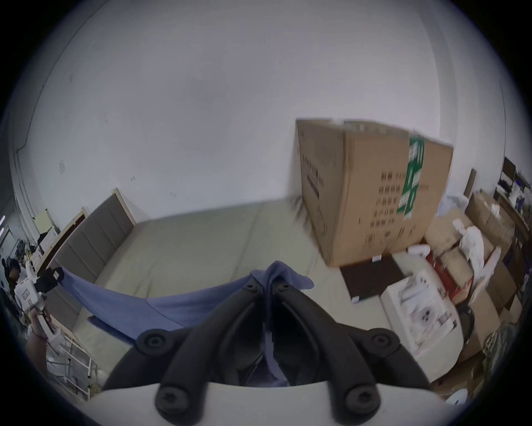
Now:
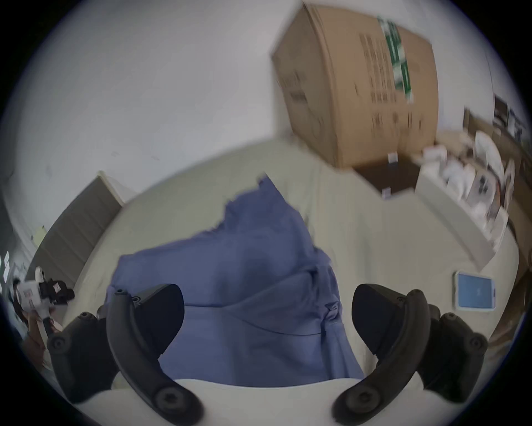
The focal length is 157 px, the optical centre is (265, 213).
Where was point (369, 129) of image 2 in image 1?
[361, 244]
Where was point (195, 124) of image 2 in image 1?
[215, 175]
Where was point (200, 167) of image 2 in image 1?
[216, 219]
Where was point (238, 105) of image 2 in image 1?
[258, 166]
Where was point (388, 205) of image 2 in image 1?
[353, 308]
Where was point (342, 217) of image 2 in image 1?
hidden
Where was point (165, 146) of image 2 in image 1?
[184, 188]
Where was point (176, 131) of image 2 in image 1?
[196, 177]
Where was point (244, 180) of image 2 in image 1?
[255, 258]
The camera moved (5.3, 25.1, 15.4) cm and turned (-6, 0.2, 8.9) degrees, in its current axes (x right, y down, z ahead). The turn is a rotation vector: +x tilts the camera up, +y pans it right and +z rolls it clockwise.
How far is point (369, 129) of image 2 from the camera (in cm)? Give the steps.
Same point in image 1: (361, 244)
Lens distortion: too large to triangulate
Estimated depth ~ 34.8 cm
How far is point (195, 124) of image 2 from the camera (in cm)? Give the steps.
Same point in image 1: (215, 175)
Lens distortion: too large to triangulate
Estimated depth ~ 80.8 cm
